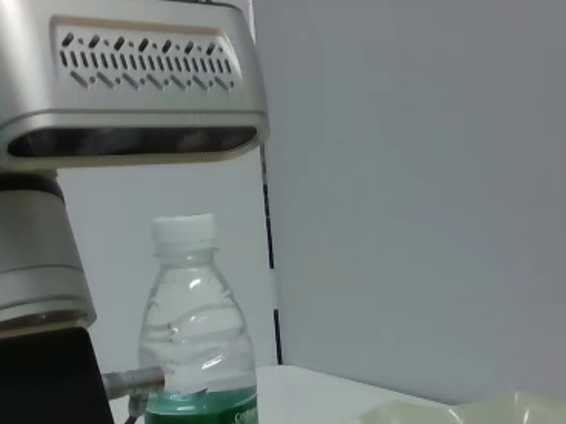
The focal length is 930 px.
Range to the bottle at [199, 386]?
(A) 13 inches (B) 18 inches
B
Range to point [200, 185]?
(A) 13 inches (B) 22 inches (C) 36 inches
C
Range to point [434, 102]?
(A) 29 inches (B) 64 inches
A
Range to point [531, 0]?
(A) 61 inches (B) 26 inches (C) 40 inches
B
